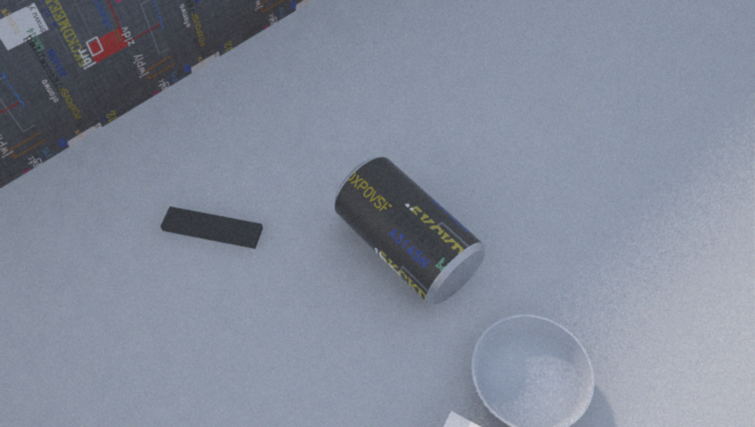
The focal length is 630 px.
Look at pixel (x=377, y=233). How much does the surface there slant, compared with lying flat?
62 deg
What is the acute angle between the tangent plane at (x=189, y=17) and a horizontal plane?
90 deg
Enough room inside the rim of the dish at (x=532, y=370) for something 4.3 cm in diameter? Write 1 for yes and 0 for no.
1
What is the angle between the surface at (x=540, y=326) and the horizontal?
73 deg
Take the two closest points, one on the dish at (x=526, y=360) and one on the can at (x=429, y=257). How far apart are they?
4.2 cm
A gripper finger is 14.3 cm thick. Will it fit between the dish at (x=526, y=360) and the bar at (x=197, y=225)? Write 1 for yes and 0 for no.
1
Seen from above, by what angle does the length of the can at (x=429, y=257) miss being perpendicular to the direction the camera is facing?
48 deg
